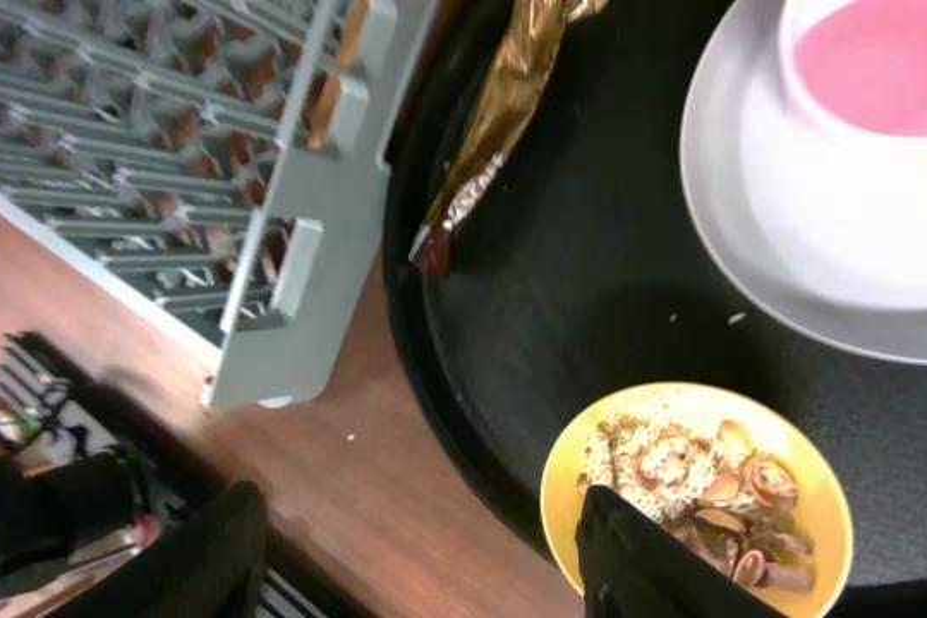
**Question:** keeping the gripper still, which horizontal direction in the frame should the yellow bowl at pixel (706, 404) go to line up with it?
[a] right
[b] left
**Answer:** b

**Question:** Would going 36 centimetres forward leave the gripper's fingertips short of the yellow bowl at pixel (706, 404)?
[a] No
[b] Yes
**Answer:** a

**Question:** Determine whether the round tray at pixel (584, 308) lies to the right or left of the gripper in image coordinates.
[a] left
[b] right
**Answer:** b

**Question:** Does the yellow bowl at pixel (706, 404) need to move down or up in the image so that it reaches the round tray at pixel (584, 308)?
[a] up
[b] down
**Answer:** a

